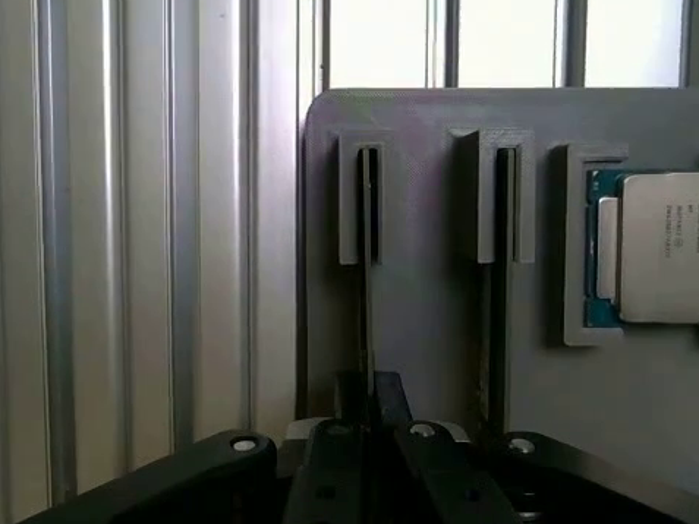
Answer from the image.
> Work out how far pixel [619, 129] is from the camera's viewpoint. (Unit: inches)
6.8 inches
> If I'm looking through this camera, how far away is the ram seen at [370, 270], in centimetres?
15.1 centimetres
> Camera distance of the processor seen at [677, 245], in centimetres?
16.3 centimetres
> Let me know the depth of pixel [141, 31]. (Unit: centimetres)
17.1 centimetres
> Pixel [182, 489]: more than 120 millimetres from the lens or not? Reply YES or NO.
NO
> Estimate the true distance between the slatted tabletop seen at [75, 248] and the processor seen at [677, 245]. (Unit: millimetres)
177 millimetres
